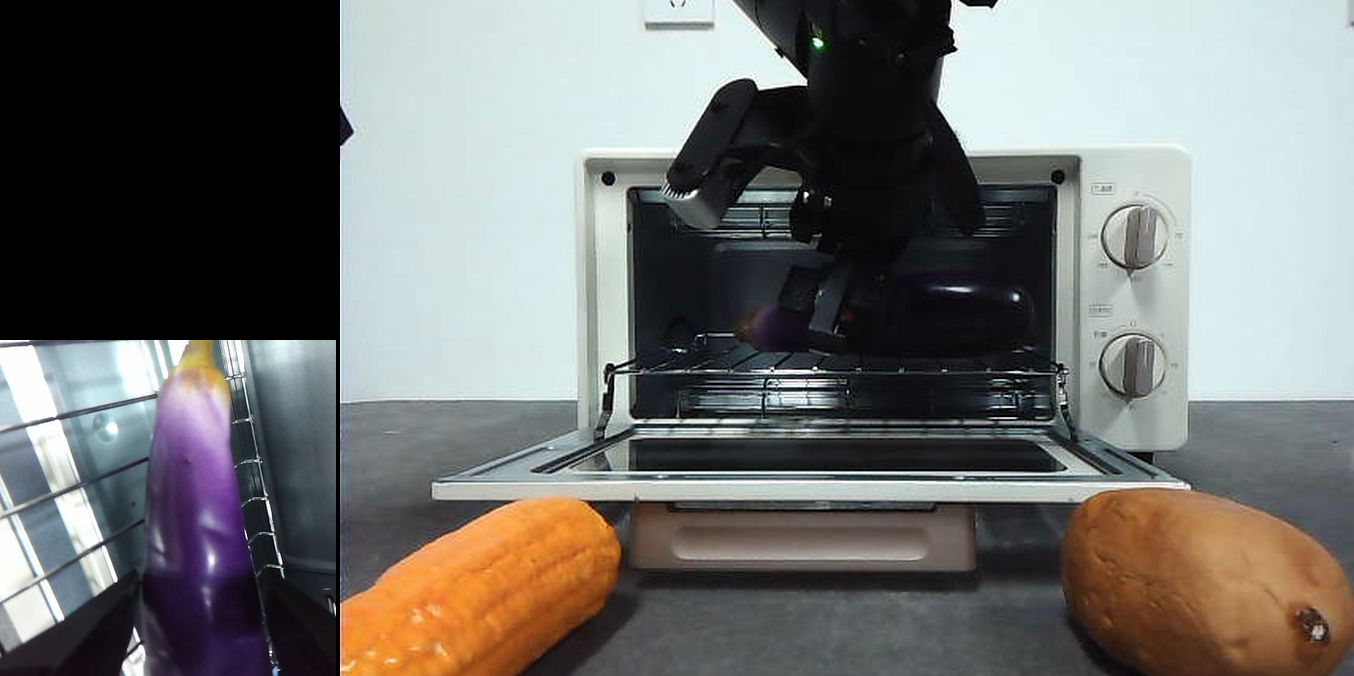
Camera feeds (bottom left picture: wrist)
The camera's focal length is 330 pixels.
What's the sideways correction so the jaws line up with the eggplant located at (194,510)? Give it in m. Digits only. Count right as positive. -> -0.003
For the tool to point directly at the eggplant located at (194,510), does it move up or down in the camera picture? -> up
From where this photo was taken, how far away is the eggplant located at (194,510)? Give it in m. Digits only. -> 0.101
